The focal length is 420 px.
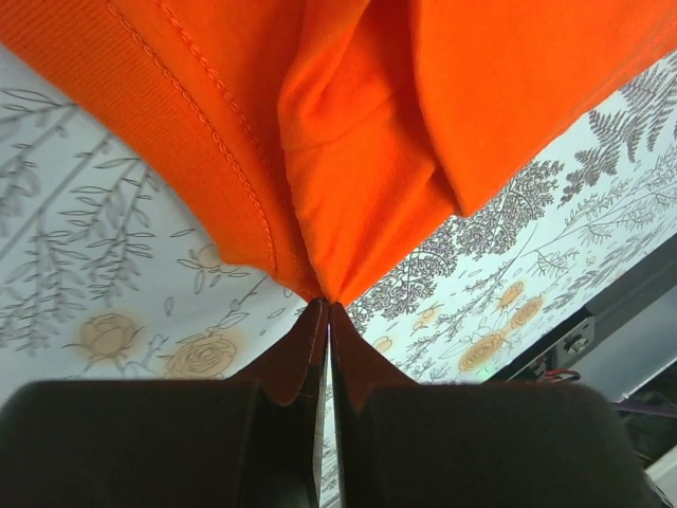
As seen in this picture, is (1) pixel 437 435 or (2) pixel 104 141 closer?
(1) pixel 437 435

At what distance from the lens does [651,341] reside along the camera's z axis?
0.53m

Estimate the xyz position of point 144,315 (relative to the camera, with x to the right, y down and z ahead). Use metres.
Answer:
(-0.063, 0.020, 0.141)

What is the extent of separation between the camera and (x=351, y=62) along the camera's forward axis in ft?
0.35

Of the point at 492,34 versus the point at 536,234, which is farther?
the point at 536,234

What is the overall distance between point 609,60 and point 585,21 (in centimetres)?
2.1

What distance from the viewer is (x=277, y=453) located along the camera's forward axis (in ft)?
0.16

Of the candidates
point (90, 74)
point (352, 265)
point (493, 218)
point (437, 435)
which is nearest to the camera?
point (437, 435)

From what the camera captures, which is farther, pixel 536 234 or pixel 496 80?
pixel 536 234

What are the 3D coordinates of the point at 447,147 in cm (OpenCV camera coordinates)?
(3.7, -3.4, 12.8)

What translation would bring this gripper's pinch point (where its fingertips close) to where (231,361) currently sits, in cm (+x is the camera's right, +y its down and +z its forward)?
(-4.1, 2.6, 2.6)

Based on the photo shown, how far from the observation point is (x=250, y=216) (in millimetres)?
119

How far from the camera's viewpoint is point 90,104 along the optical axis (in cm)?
9.2

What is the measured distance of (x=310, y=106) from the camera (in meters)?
0.10

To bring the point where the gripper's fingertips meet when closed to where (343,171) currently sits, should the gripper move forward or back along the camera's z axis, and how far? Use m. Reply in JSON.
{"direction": "back", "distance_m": 0.028}

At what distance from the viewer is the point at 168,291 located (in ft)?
0.46

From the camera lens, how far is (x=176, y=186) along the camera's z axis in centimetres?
11.5

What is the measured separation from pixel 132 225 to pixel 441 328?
0.596 feet

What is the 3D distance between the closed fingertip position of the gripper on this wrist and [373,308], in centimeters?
5.5

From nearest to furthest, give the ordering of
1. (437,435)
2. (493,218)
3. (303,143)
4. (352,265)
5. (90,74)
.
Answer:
(437,435), (90,74), (303,143), (352,265), (493,218)

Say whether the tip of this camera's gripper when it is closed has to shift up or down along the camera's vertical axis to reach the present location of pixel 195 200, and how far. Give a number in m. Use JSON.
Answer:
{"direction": "up", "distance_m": 0.034}

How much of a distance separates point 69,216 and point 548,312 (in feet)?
1.01

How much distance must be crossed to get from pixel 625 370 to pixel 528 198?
51.7 cm

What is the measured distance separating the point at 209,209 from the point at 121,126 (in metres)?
0.03

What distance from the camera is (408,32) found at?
11.0 cm

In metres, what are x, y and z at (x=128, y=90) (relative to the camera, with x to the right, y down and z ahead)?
(-0.044, -0.036, 0.089)
